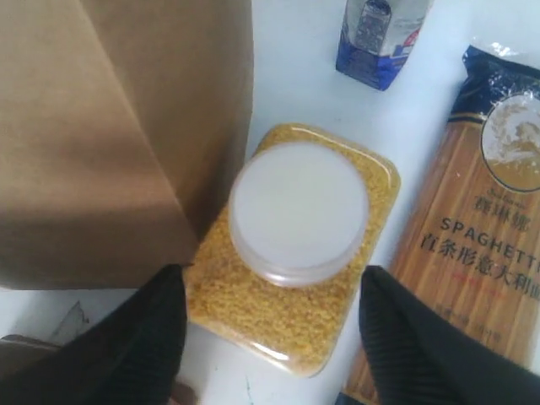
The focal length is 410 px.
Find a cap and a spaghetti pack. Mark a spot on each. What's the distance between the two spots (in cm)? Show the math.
Cap: pixel (299, 212), depth ≈ 11.7 cm
Spaghetti pack: pixel (481, 237), depth ≈ 23.7 cm
Difference in the image plane ≈ 11.4 cm
Depth difference = 23.7 − 11.7 = 12.0 cm
Distance = √(difference in the image plane² + depth difference²) = √(11.4² + 12.0²) = 16.6 cm
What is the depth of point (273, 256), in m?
0.113
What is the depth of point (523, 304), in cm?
22.7
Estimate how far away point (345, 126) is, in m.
0.305
